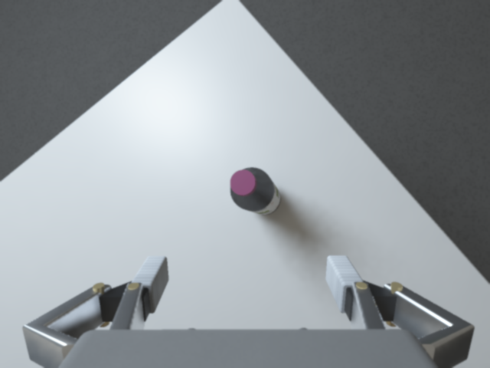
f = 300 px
What 3D move, in the hand's own frame, puts the fingertips on the spot at pixel (300,320)?
right by 8.9 cm; down by 25.8 cm; forward by 27.1 cm
Exercise: find the lateral displacement from the fingertips to the bottle.
right by 1.6 cm
my fingertips and the spot at pixel (276,96): how far apart?
44.8 cm
Report the distance the bottle lies ahead of the fingertips along the gripper's heading.
21.5 cm
The spot at pixel (315,256) within 75 cm of the fingers' ends?
yes
